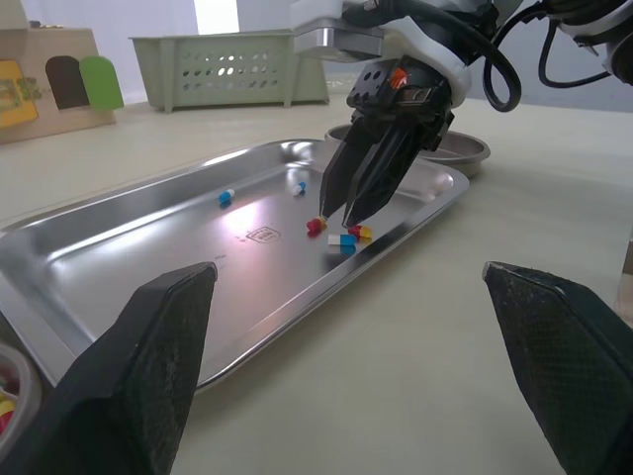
### What is the distance between the camera and the spot at column 239, row 444 (centimeters)? Format: JSON
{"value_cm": 13.8}

### Order the spot at column 134, row 303 and the spot at column 312, row 258 by distance to the camera: which is closest? Format: JSON
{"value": "spot at column 134, row 303"}

### For this image, determine the depth of the spot at column 227, row 370. Give it in centimeters. Format: JSON
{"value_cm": 14.1}

### Work out how far the spot at column 106, row 304 is from the camera's viewpoint. Give it in centimeters. Format: JSON
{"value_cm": 20.9}

### Seen from the camera, which is farther off, the spot at column 8, row 266 or the spot at column 386, row 404? Format: JSON
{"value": "spot at column 8, row 266"}

### Please estimate how far the spot at column 227, row 370 lies from the spot at column 134, row 303. Give it in centimeters. Format: JSON
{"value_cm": 7.8}

